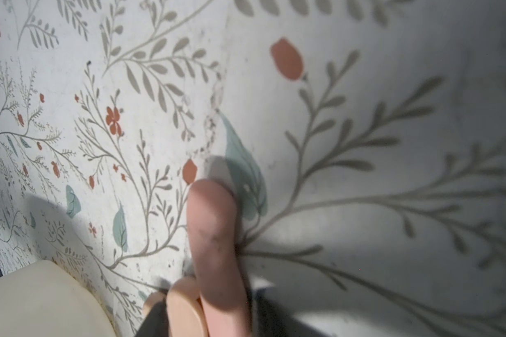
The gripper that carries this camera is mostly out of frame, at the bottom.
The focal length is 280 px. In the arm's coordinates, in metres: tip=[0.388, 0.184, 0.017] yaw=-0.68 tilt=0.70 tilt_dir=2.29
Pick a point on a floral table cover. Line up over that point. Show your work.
Floral table cover: pixel (378, 70)
Where the gripper would land: (219, 314)
Error right in the image ≈ 0.034 m
Error up in the image ≈ 0.077 m
Image right, in the arm's axes = (cos(yaw), sin(yaw)) = (cos(-0.68), sin(-0.68)) = (0.778, -0.629)
Image up, in the arm's axes = (-sin(yaw), cos(yaw)) = (0.629, 0.778)
Move = error right × image right + error up × image up = 0.034 × (0.778, -0.629) + 0.077 × (0.629, 0.778) = (0.075, 0.039) m
Target = tip + move = (0.388, 0.184) + (0.075, 0.039) = (0.463, 0.223) m
Length of the move = √(0.075² + 0.039²) = 0.085 m
Lined up to begin with (within 0.02 m)? 0.085 ≥ 0.02, so no
